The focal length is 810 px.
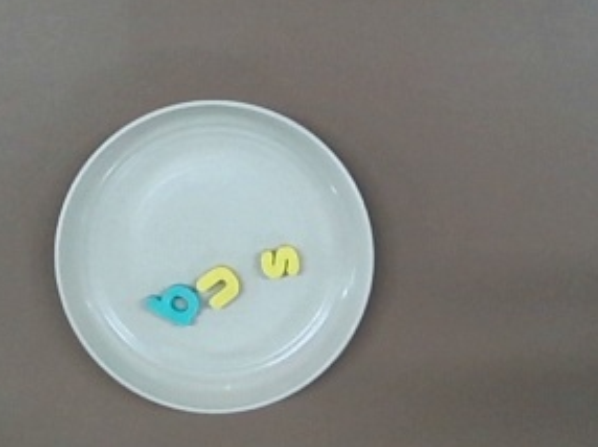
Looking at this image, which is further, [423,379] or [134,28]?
[423,379]

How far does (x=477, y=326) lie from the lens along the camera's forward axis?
538 millimetres

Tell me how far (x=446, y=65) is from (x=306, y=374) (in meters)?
0.217

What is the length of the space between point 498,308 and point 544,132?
119mm

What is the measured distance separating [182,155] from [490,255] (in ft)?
0.689

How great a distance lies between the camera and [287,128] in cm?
49.6

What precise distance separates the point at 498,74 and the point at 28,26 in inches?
11.76

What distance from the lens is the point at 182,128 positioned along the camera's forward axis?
19.87 inches

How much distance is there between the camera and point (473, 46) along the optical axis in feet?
1.688

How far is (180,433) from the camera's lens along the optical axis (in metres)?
0.542

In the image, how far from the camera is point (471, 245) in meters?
0.531

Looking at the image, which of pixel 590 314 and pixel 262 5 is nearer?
pixel 262 5

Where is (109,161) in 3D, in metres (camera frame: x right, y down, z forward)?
(-0.117, -0.038, 0.501)

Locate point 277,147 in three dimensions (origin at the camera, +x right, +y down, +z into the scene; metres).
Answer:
(-0.014, -0.048, 0.509)

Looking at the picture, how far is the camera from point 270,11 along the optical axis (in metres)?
0.507

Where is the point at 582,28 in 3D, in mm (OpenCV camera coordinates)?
(180, -125, 515)

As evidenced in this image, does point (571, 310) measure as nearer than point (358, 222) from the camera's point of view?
No

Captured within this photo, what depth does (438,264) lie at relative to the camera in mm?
532

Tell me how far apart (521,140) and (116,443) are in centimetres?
33.5

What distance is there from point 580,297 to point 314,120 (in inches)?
8.34

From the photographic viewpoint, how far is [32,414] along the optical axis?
53.8 centimetres
